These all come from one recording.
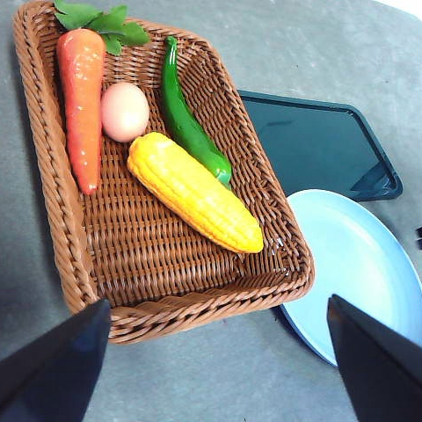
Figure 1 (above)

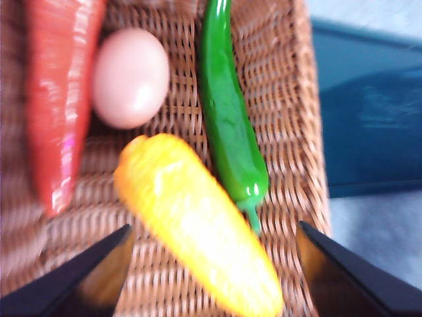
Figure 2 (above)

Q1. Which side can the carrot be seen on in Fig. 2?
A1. Left

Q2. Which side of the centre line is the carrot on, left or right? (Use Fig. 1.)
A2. Left

